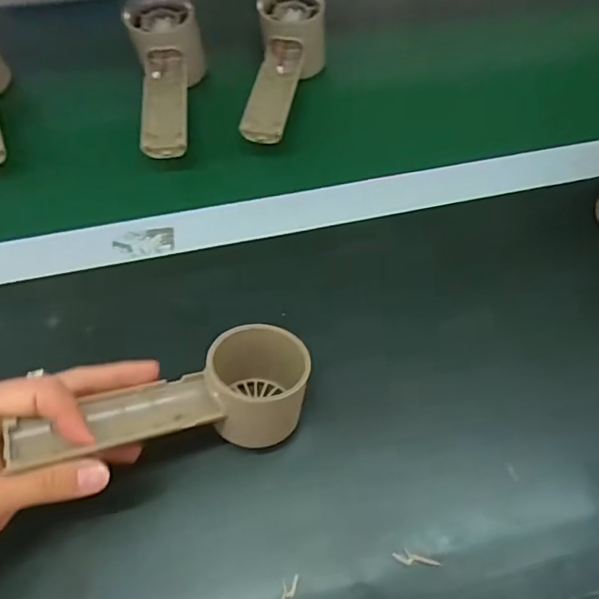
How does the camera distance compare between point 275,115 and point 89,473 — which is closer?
point 89,473

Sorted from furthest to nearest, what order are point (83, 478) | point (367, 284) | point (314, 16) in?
point (314, 16)
point (367, 284)
point (83, 478)

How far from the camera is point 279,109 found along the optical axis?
45.4 cm

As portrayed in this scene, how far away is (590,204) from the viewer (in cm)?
42.9

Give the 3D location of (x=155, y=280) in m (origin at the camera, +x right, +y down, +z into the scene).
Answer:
(-0.104, -0.012, 0.417)

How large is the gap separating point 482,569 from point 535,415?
0.117 meters

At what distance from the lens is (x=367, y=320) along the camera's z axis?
1.418 ft

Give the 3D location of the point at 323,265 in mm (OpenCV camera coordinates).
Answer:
(23, -26, 440)

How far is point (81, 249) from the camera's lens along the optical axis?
42.3 cm

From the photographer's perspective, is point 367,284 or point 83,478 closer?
point 83,478

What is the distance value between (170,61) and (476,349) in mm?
353

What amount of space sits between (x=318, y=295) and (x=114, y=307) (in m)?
0.152

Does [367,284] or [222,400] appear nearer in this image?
[222,400]

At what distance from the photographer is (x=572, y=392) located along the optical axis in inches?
13.66

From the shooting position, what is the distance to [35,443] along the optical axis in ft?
0.947

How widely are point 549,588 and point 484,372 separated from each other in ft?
0.510

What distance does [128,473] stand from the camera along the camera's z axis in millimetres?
340

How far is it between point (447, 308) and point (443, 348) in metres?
0.038

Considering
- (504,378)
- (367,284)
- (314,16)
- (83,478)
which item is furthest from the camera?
(314,16)

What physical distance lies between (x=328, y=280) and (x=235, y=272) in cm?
7.5

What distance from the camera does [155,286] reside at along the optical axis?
0.417m

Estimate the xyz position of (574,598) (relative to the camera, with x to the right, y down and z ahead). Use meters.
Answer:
(0.162, 0.177, 0.275)

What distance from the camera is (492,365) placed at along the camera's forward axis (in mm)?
382
